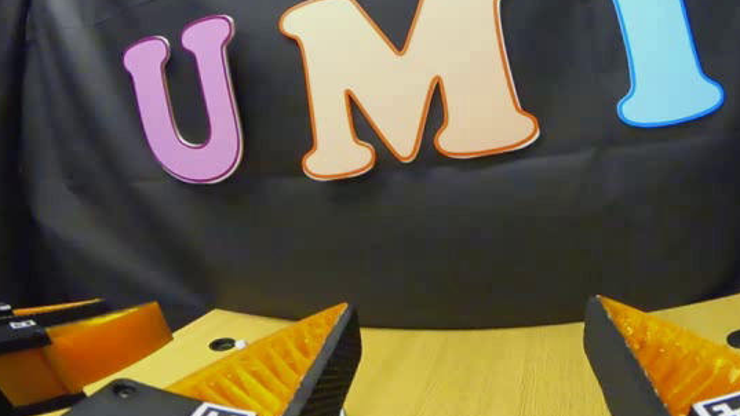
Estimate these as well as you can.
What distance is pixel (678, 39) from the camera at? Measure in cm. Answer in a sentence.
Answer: The z-distance from the camera to pixel (678, 39) is 45.7 cm.
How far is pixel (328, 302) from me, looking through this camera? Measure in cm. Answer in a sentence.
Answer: The z-distance from the camera to pixel (328, 302) is 78.0 cm.
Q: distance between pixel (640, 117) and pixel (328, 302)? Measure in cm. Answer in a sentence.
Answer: Going straight from pixel (640, 117) to pixel (328, 302) covers 61.4 cm.
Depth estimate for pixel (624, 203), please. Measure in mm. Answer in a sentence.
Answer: From the viewpoint of this photo, pixel (624, 203) is 558 mm away.
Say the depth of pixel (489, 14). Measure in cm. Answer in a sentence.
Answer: Pixel (489, 14) appears at a camera distance of 53.7 cm.
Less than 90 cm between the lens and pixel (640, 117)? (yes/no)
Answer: Yes
